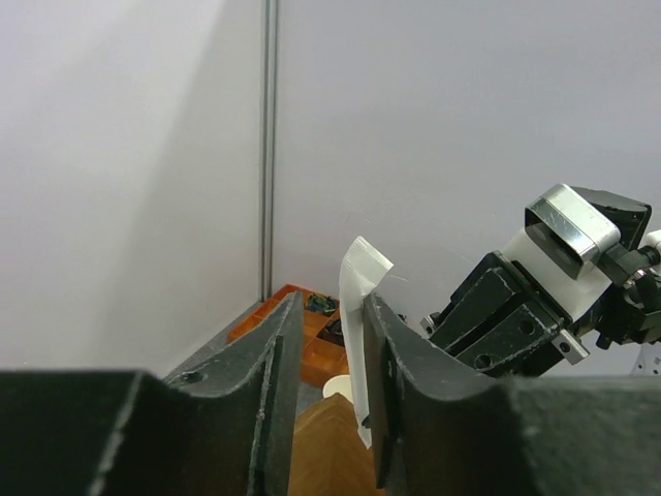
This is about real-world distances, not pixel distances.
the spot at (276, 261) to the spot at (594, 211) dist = 94.9 cm
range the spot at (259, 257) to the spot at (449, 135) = 57.2 cm
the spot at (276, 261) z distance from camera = 110.5 cm
